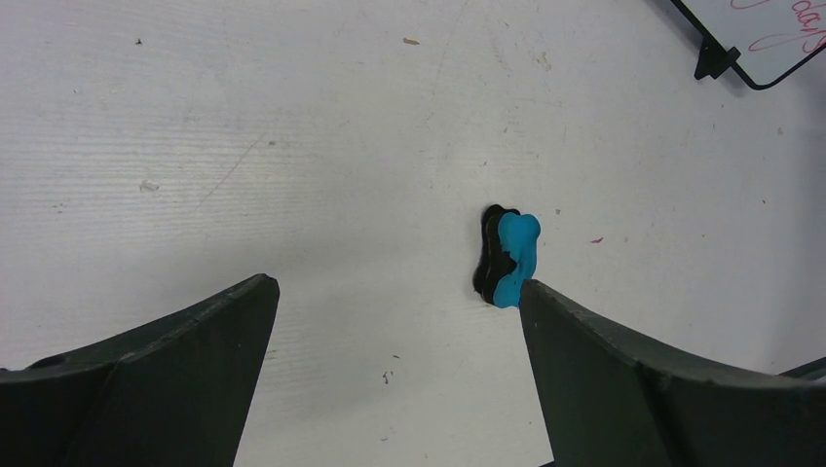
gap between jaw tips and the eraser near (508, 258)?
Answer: 18.4 cm.
